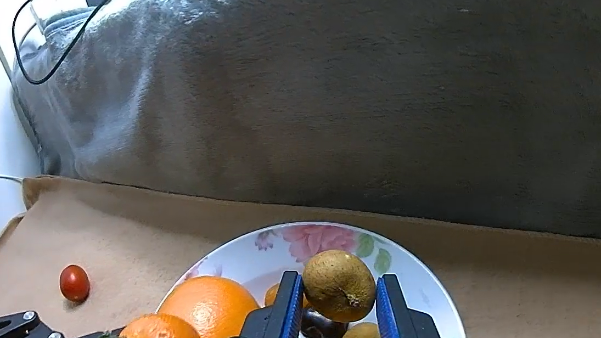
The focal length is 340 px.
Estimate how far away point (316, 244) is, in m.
0.203
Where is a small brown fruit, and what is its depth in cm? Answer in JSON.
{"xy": [337, 281], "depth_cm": 11.7}
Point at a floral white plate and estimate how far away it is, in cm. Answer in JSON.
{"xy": [255, 258], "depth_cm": 20.5}
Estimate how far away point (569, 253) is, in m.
0.169
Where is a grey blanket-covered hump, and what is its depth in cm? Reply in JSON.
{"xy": [508, 72], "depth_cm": 12.8}
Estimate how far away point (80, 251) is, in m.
0.278
